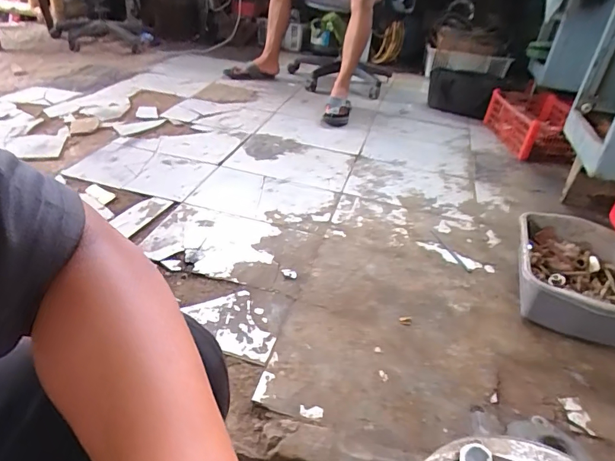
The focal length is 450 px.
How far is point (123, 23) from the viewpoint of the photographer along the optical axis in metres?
1.98

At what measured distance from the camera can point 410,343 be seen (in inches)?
33.55

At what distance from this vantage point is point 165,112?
154.0 centimetres

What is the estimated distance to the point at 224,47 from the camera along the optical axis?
208.5 centimetres

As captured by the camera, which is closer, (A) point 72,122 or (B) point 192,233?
(B) point 192,233

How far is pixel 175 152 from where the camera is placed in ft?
4.39

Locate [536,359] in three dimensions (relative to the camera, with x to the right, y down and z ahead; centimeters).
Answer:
(42.0, 23.7, 84.2)

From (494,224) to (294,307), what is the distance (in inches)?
23.63

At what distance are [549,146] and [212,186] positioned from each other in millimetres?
1022

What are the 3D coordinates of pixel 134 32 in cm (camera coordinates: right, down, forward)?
(-75.2, -86.1, 191.6)

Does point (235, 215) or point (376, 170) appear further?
point (376, 170)

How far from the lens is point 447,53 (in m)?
1.65

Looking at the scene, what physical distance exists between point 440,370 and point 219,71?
1.43 meters

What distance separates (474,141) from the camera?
150.1cm

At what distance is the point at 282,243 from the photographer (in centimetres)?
106.7

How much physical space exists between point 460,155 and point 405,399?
0.92 m

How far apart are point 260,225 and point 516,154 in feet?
2.77

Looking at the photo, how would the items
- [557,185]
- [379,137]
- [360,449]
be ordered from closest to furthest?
1. [360,449]
2. [557,185]
3. [379,137]

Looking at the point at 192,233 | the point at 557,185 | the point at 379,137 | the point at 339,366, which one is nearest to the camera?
the point at 339,366

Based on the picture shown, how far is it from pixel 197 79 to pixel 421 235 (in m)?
1.16

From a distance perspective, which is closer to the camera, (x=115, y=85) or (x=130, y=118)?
(x=130, y=118)

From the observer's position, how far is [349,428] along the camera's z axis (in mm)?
694

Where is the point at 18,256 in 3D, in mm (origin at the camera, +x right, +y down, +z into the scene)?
(-145, 13, 219)
